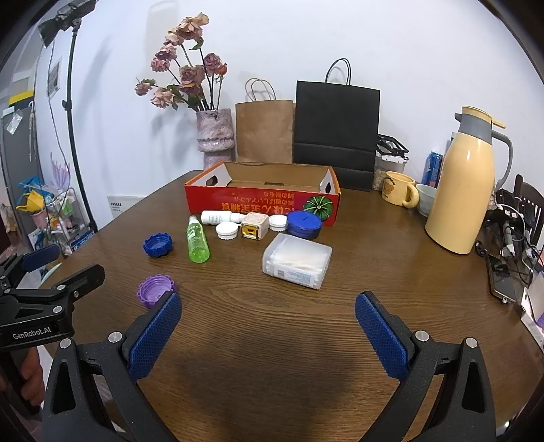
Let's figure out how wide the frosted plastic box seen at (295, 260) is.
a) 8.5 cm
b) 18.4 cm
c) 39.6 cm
a
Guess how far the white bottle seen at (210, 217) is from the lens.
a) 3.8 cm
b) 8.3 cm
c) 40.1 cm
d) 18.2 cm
c
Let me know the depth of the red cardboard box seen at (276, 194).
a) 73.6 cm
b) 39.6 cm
b
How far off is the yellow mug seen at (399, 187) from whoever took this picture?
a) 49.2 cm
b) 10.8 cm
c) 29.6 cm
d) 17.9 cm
a
